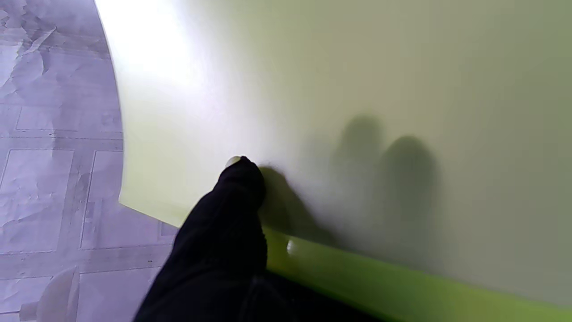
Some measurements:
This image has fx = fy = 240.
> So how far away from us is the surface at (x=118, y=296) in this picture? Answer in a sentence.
The surface at (x=118, y=296) sits about 48.2 centimetres away.
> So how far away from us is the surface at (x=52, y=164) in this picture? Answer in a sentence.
The surface at (x=52, y=164) sits about 52.4 centimetres away.
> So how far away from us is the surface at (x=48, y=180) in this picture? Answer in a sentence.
The surface at (x=48, y=180) sits about 51.2 centimetres away.
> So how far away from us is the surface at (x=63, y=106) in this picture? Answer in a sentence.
The surface at (x=63, y=106) sits about 57.0 centimetres away.
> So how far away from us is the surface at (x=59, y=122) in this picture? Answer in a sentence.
The surface at (x=59, y=122) sits about 55.6 centimetres away.
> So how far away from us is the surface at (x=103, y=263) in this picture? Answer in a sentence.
The surface at (x=103, y=263) sits about 49.1 centimetres away.
